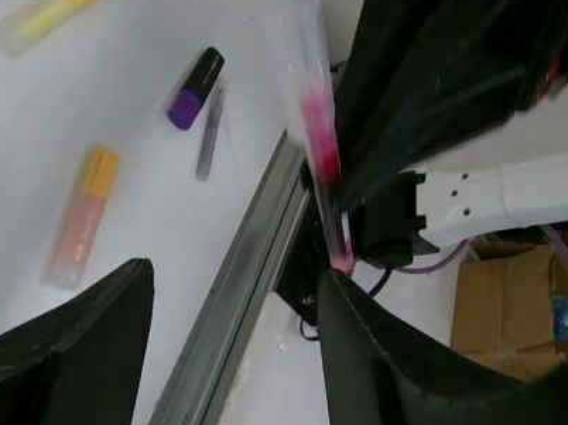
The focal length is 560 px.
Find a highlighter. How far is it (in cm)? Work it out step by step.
Location: (99, 172)
Endpoints: (60, 287), (107, 147)
Span in the image = √((107 - 60)² + (287 - 147)²) = 148 px
True span ≈ 11.5 cm
Depth = focal length · true span / span in the image = 560 · 11.5 / 148 = 43.5 cm
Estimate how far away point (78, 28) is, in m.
0.46
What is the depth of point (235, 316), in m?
0.54
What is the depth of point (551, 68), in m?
0.18
